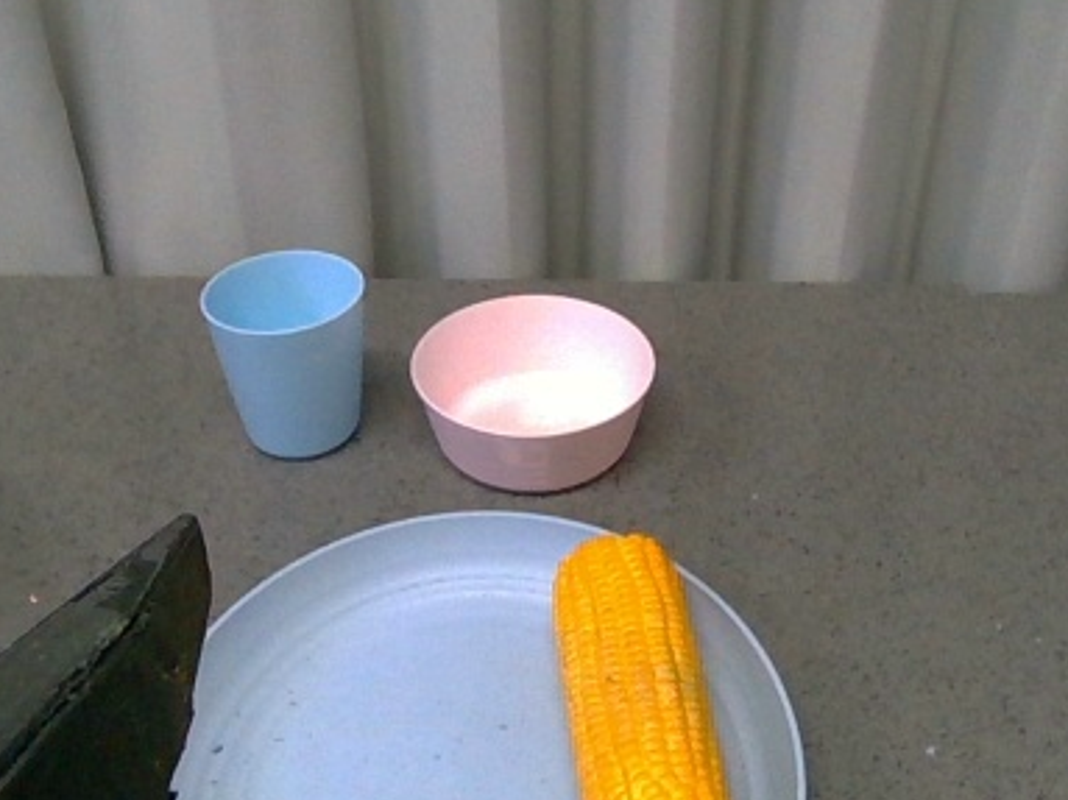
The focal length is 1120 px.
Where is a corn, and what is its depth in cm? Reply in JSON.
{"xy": [628, 656], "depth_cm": 37.2}
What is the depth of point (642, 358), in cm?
54.7
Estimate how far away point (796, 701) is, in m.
0.418
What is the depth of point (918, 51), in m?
0.650
